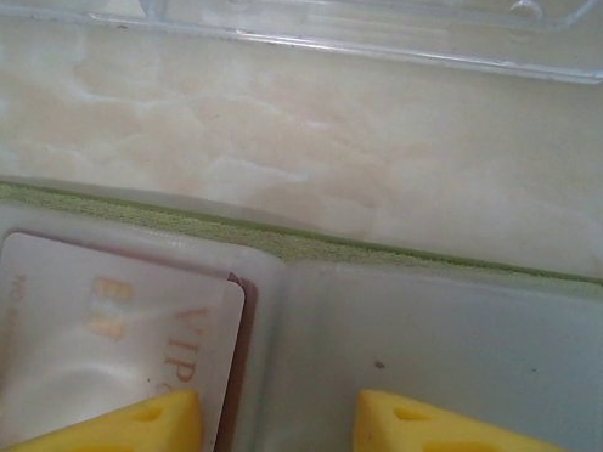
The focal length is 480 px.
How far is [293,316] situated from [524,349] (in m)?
0.048

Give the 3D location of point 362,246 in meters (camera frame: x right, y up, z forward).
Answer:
(0.013, -0.004, 0.104)

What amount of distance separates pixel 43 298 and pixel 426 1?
4.28 inches

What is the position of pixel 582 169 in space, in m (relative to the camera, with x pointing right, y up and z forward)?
(0.059, 0.012, 0.102)

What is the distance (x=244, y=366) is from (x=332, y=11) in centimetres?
8.1

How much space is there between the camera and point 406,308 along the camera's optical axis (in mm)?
102

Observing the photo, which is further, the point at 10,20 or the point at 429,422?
the point at 10,20

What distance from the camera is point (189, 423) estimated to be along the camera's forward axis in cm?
8.2

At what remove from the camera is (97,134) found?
10.8cm

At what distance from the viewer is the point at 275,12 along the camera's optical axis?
108 millimetres

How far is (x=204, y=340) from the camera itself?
10.2 centimetres

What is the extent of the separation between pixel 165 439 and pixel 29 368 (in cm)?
5.4

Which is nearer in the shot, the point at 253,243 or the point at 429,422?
the point at 429,422

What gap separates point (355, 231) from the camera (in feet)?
0.341

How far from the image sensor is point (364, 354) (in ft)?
0.334

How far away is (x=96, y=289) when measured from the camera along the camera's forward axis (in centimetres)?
10.6

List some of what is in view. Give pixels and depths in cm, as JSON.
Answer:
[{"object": "pale pink VIP card", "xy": [88, 326], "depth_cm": 10.4}]
